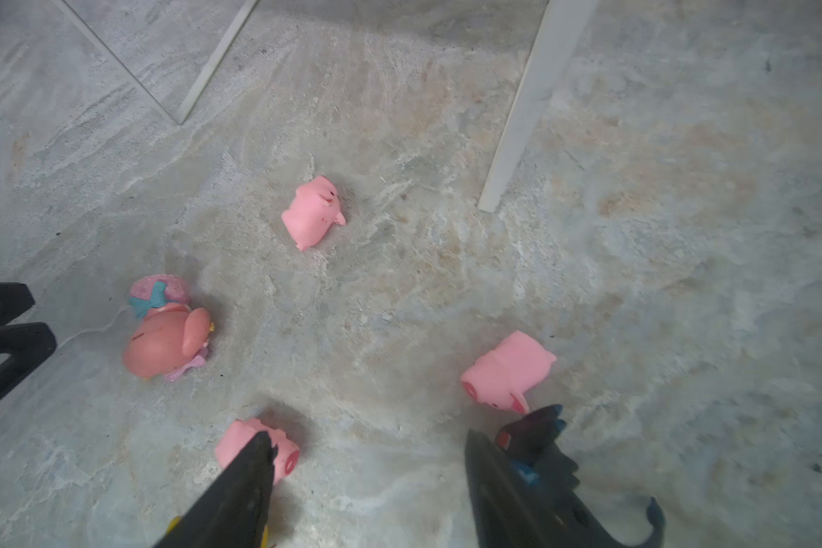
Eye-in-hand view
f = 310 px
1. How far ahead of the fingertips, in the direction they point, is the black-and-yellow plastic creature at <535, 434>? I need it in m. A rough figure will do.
Approximately 0.03 m.
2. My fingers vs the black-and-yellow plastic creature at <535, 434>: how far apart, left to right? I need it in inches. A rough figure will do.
Probably 3 in to the right.
